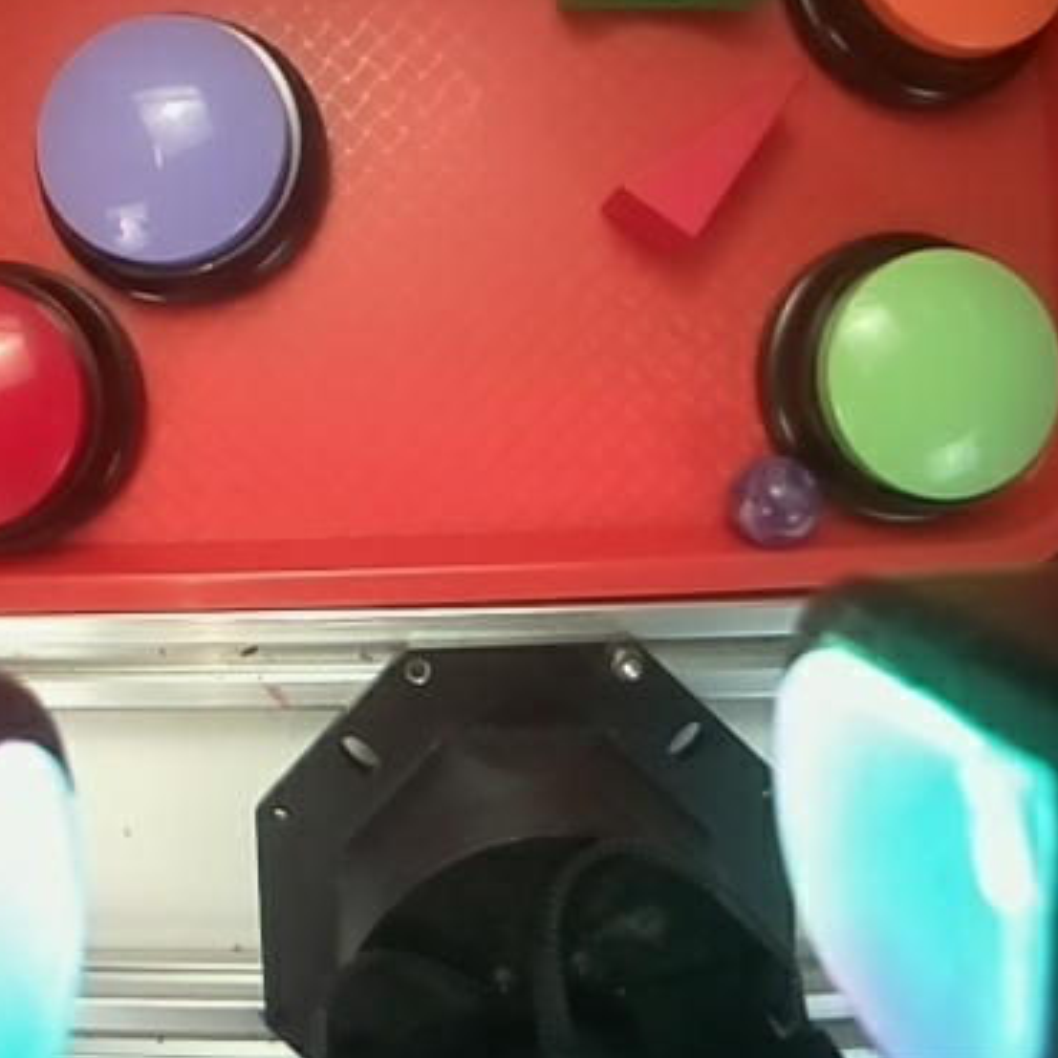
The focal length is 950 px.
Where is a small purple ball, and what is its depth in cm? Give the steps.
Pixel: (775, 497)
Endpoints: (743, 536), (808, 472)
Apparent size = √((808 - 743)² + (536 - 472)²) = 91 px
True size ≈ 2.6 cm
Distance = focal length × true size / apparent size = 950 × 2.6 / 91 = 27.1 cm
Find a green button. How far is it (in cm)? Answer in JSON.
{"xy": [936, 371], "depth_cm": 25.5}
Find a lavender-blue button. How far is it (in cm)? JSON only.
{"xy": [173, 144], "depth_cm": 26.2}
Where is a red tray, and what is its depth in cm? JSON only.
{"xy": [431, 468], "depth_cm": 28.9}
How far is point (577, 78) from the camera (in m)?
0.293
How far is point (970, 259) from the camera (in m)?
0.259
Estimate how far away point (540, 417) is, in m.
0.289
